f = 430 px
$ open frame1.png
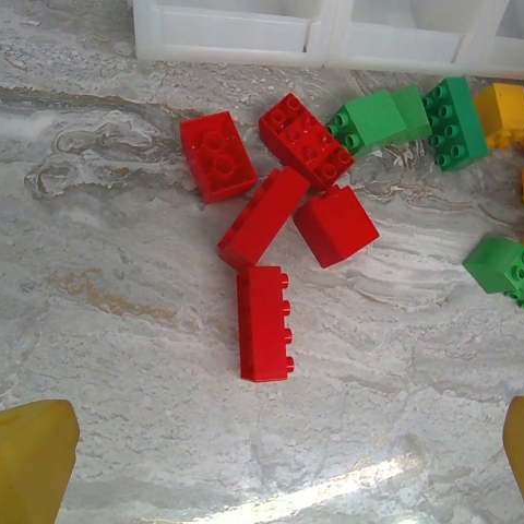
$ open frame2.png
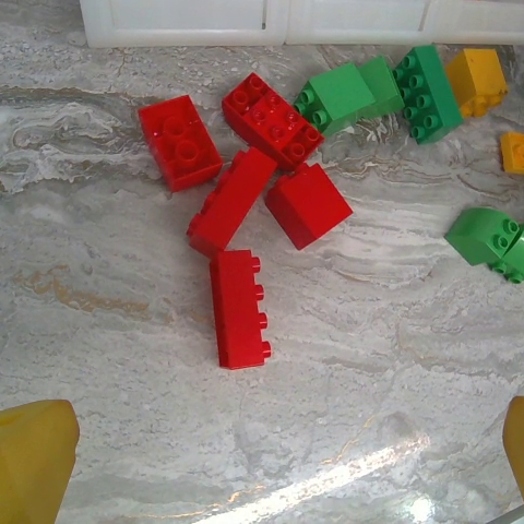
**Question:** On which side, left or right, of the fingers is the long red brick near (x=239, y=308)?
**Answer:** left

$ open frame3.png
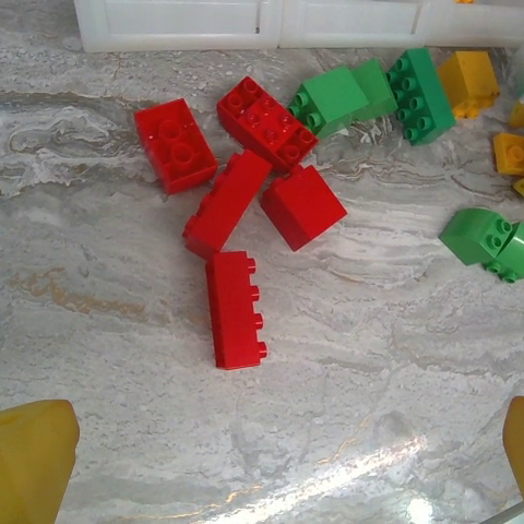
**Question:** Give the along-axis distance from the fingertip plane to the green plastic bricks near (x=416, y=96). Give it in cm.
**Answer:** around 26.6 centimeters

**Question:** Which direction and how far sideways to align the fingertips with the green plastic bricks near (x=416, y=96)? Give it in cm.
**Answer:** right 9.3 centimeters

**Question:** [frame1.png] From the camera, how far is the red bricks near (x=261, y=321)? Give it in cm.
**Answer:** around 23.7 centimeters

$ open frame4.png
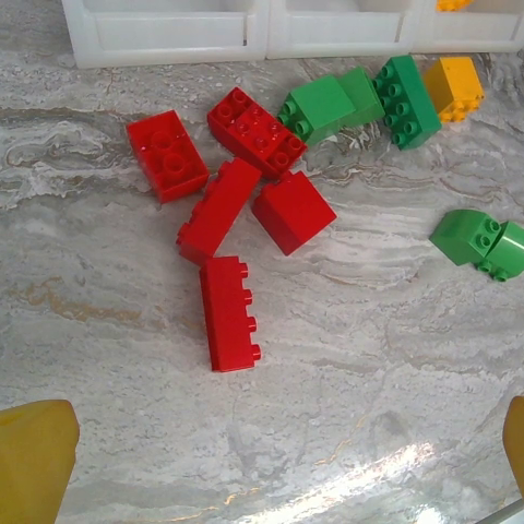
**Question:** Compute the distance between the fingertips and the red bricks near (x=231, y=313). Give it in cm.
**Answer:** around 14.9 centimeters

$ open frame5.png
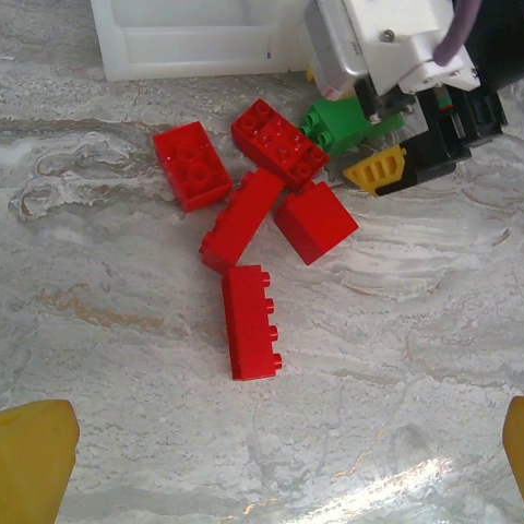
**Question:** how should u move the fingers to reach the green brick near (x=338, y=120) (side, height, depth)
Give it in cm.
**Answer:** right 3.3 centimeters; up 3.4 centimeters; forward 23.5 centimeters

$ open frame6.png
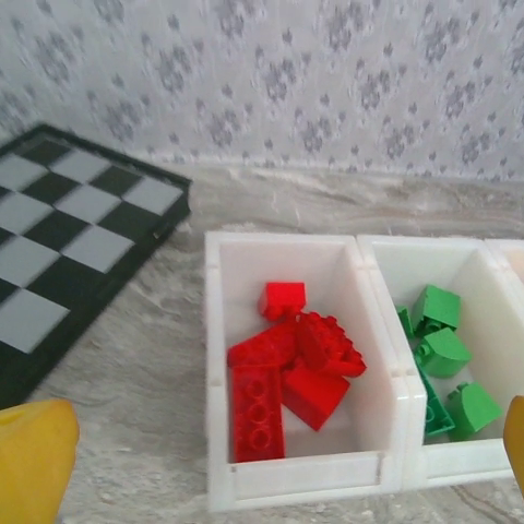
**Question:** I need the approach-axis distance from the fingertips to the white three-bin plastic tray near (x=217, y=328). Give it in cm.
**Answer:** around 15.8 centimeters

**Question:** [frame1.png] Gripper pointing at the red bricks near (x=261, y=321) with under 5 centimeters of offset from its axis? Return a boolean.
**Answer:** false

